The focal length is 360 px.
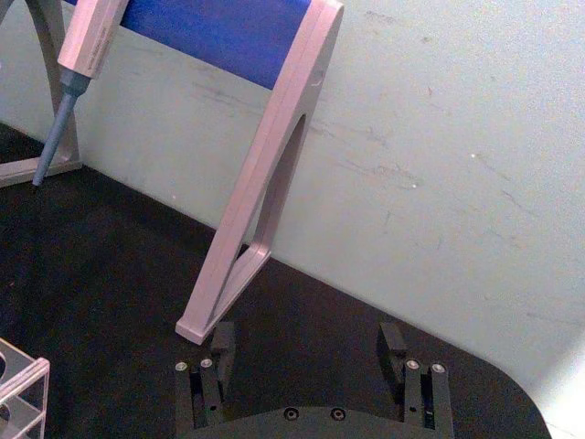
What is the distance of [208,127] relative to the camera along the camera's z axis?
1.378 feet

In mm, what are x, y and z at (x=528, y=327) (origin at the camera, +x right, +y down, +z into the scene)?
(265, 120, 396)

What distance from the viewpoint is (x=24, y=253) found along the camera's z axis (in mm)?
311

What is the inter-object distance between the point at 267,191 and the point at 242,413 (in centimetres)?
21.1

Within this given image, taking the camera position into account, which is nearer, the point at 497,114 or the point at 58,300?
the point at 58,300

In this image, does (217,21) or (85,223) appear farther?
(85,223)

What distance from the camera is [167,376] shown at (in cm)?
26.2

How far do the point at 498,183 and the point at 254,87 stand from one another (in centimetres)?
27.2

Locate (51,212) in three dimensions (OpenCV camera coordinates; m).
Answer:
(-0.248, -0.007, 0.372)

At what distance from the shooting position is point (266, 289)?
0.389m

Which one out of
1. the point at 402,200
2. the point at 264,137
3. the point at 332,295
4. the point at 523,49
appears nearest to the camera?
the point at 264,137

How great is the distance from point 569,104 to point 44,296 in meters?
0.475

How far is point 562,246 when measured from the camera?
36.0 cm

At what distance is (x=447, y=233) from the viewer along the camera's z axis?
387 millimetres

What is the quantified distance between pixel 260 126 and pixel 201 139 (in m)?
0.190

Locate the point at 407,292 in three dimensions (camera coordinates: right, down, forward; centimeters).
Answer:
(13.7, 8.5, 42.1)

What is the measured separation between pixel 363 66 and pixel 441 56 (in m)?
0.072

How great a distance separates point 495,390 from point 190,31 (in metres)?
0.447

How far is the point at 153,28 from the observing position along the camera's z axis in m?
0.272

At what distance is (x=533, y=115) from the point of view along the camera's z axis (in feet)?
1.082

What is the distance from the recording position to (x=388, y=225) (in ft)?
1.316

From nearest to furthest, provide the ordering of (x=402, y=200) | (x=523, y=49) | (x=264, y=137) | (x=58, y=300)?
(x=264, y=137) → (x=58, y=300) → (x=523, y=49) → (x=402, y=200)

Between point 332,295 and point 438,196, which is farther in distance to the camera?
point 332,295
